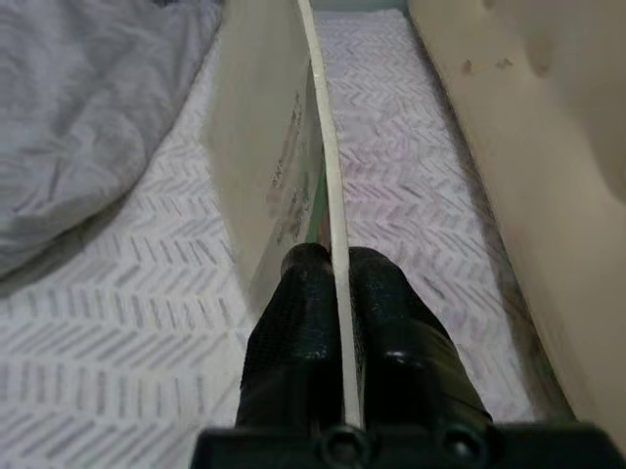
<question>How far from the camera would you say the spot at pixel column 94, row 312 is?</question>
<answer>Roughly 14.2 inches.</answer>
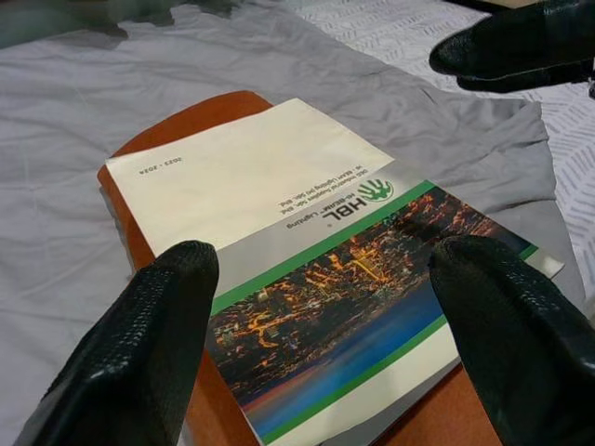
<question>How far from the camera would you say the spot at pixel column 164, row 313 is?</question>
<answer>Roughly 2.6 inches.</answer>
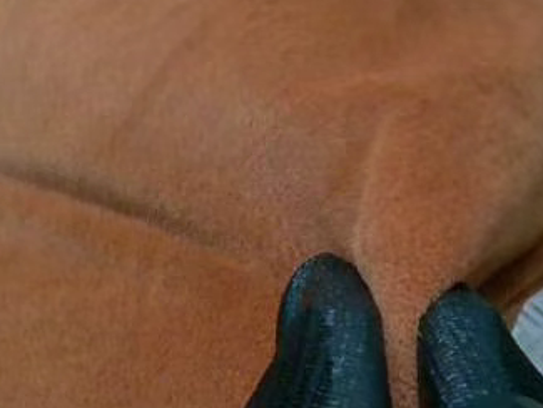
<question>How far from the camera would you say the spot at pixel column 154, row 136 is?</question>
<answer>Roughly 5.2 inches.</answer>
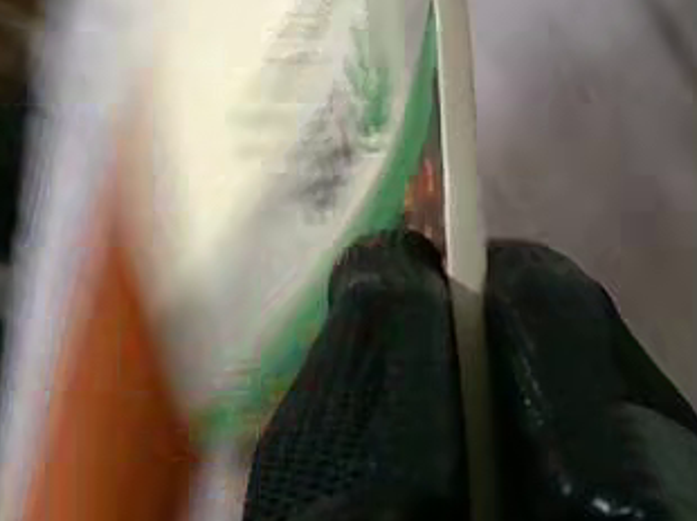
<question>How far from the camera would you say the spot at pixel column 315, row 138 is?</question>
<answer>Roughly 6.4 inches.</answer>
